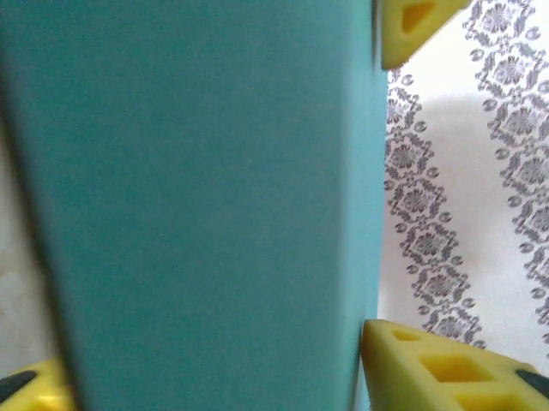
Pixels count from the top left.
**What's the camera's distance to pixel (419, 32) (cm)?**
Maybe 6.2 centimetres.

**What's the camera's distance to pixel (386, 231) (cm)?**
Maybe 45.6 centimetres.

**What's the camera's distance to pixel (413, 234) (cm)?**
Maybe 44.6 centimetres.

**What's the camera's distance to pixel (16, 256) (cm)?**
Maybe 17.4 centimetres.

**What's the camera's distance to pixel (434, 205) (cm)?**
Maybe 43.2 centimetres.

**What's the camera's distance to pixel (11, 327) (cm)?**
Maybe 16.3 centimetres.

